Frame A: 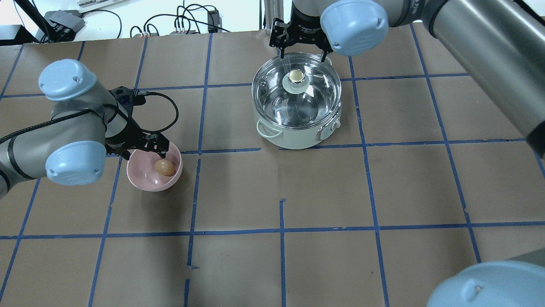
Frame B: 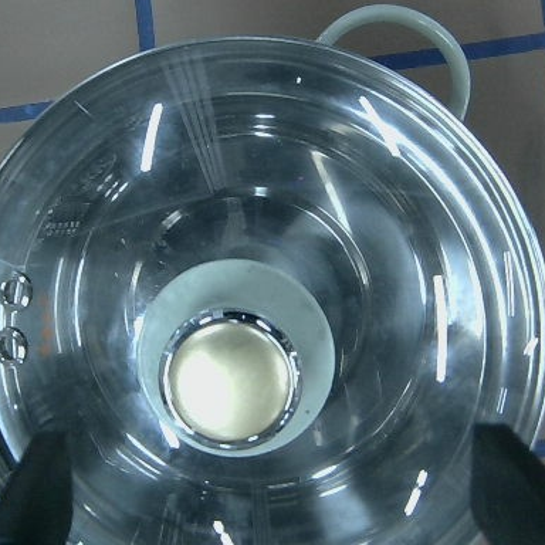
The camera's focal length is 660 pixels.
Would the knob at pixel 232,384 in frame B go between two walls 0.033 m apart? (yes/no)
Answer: No
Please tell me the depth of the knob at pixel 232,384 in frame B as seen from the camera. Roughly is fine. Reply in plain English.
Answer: 0.20 m from the camera.
